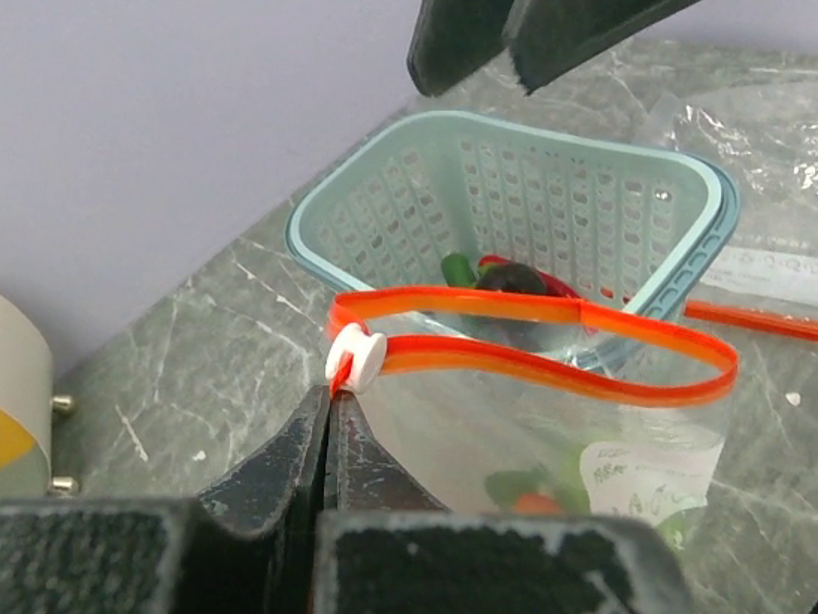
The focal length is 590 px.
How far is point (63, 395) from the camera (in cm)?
71.6
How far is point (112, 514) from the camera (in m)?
0.035
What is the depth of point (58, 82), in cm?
59.8
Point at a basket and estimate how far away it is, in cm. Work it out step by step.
Position in the image: (623, 221)
Edges: (311, 192), (732, 230)
Size in pixels = √((732 − 311)² + (230 − 192)²) = 423 px
True size ≈ 29.8 cm
Depth = focal length × true size ÷ size in pixels = 590 × 29.8 ÷ 423 = 41.6 cm
